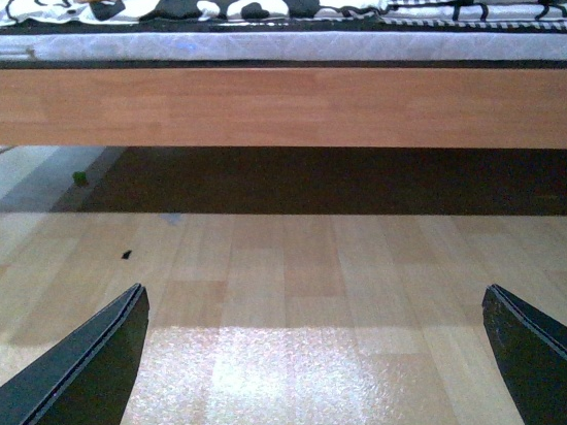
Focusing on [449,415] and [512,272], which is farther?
[512,272]

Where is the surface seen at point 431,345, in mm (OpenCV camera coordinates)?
(276, 247, 768)

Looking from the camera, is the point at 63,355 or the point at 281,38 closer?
the point at 63,355

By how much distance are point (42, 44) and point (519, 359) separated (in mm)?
1000

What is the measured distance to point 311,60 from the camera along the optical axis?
2.781 ft

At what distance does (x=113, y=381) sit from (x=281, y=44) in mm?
838

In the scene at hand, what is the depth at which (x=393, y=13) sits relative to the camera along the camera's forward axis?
0.857m

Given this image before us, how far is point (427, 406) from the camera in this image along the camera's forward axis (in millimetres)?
646

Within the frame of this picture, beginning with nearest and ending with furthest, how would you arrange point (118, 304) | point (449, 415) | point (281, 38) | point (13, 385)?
point (13, 385)
point (118, 304)
point (449, 415)
point (281, 38)

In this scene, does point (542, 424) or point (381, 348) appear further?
point (381, 348)

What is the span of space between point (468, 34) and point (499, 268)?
524 mm

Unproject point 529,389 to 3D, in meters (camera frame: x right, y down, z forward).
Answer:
(0.052, 0.037, 0.086)

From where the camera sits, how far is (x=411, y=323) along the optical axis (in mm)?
818

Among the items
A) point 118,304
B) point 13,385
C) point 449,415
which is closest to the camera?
point 13,385

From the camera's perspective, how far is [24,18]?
87.3cm

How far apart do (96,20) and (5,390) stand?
971 mm

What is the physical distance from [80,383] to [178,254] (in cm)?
95.0

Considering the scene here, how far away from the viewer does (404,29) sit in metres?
0.856

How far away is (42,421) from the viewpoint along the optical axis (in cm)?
6.4

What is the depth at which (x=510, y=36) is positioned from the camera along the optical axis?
2.710 feet

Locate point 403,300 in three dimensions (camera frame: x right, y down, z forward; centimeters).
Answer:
(25.5, 18.7, 87.5)

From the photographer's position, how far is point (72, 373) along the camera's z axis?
0.232ft

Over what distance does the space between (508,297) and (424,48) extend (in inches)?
33.65
